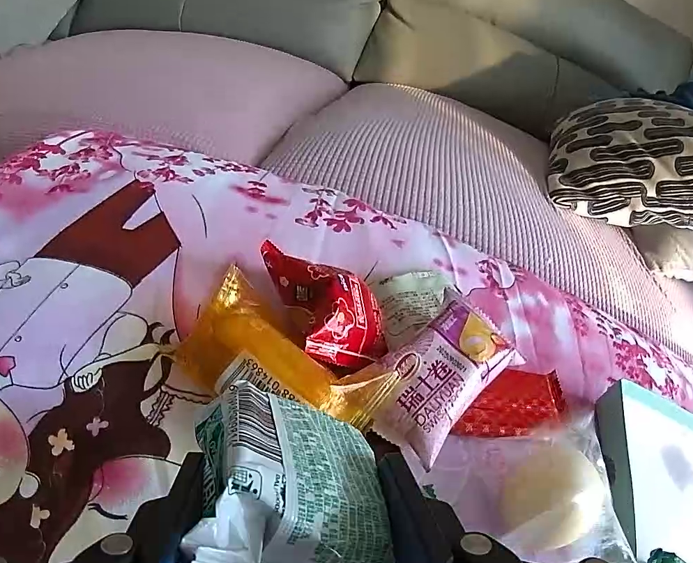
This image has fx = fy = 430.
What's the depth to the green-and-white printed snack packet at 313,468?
It's roughly 0.100 metres from the lens.

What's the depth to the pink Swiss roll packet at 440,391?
It's roughly 0.206 metres from the lens.

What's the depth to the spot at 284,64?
It's roughly 0.753 metres from the lens.

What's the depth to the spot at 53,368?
It's roughly 0.179 metres from the lens.

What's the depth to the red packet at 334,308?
It's roughly 0.212 metres from the lens.

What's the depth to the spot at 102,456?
It's roughly 0.164 metres from the lens.

